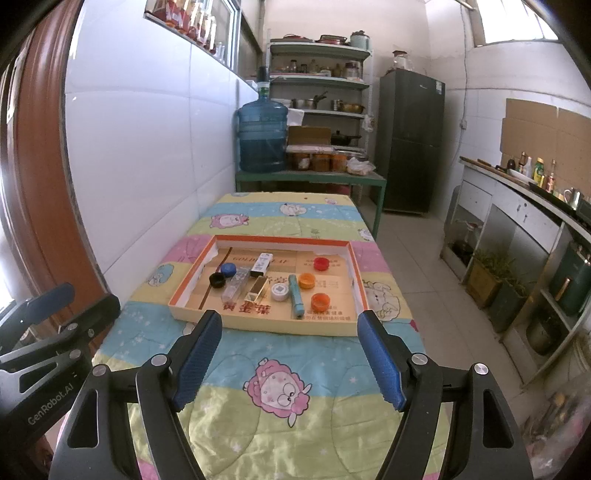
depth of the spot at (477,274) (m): 1.009
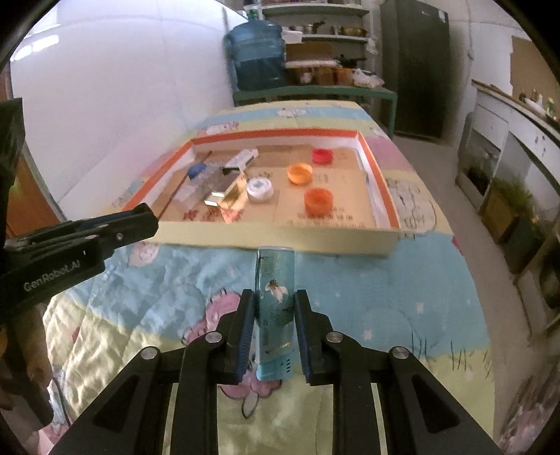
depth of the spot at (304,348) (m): 0.072
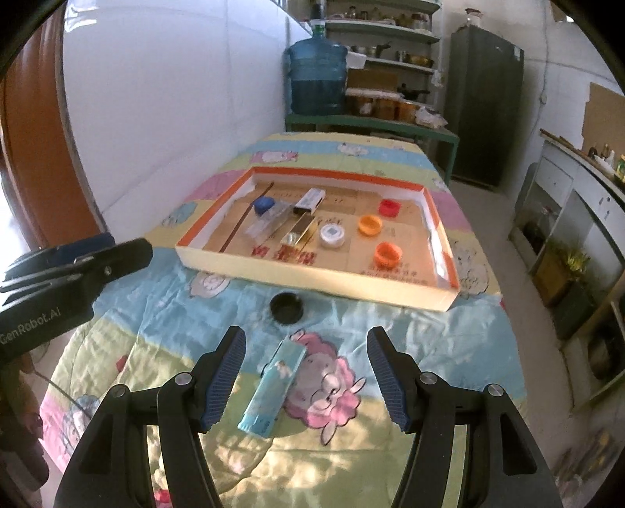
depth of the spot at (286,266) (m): 0.215
